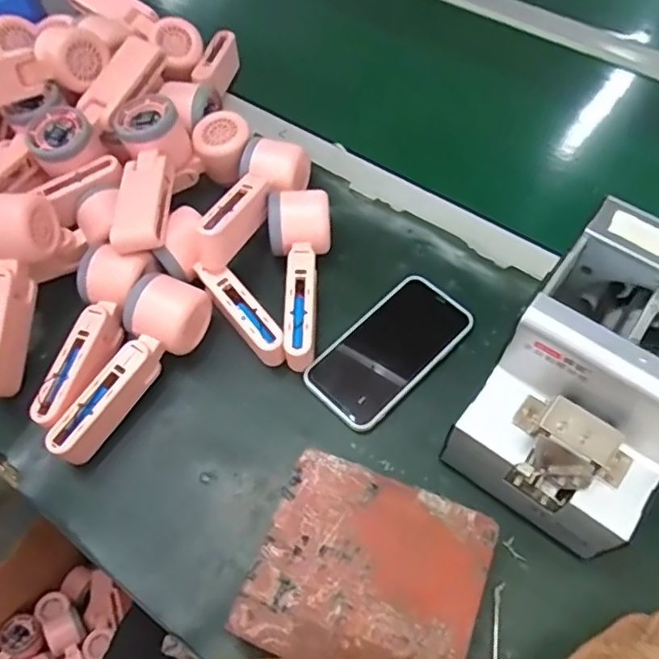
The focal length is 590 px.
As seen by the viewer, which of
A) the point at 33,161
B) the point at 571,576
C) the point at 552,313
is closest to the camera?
the point at 552,313

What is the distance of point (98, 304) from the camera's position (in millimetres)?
488

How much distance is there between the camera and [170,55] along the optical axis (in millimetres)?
612

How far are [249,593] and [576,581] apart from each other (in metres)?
0.231

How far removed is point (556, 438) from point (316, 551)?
0.173 metres

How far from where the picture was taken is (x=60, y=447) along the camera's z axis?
1.440 feet

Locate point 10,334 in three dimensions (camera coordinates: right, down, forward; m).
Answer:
(-0.255, 0.004, 0.472)

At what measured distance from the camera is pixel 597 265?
1.332 ft

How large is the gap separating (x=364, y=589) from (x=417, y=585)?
3.4cm

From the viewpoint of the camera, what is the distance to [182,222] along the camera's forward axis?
0.515 meters

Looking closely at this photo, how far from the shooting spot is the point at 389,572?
38.6 centimetres

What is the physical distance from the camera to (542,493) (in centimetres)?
38.3

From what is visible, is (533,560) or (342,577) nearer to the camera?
(342,577)

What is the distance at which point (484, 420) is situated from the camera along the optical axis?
39.6 cm

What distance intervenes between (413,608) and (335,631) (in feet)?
0.170

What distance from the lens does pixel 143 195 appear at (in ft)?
1.647

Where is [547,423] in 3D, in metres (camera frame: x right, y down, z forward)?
(0.136, 0.059, 0.367)

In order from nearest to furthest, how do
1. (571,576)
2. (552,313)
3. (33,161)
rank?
1. (552,313)
2. (571,576)
3. (33,161)

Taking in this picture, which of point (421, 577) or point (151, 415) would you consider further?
point (151, 415)

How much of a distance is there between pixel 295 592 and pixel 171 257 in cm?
28.2

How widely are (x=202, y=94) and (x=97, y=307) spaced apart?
0.810ft

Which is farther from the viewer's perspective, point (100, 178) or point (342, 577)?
point (100, 178)

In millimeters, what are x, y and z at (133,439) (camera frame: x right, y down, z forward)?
(-161, 91, 484)
